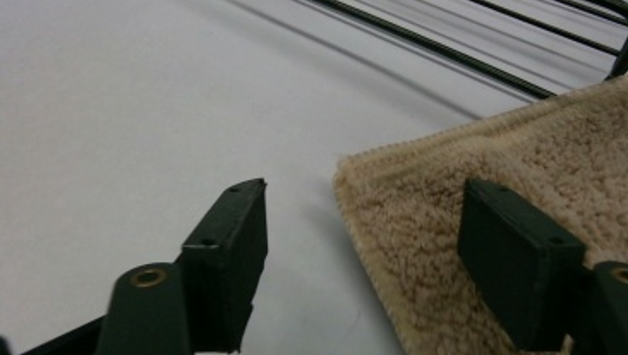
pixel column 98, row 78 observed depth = 7.2 inches
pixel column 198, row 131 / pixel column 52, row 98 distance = 3.0 inches
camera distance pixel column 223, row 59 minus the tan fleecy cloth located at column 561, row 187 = 3.2 inches
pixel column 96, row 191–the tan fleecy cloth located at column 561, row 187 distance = 6.5 inches
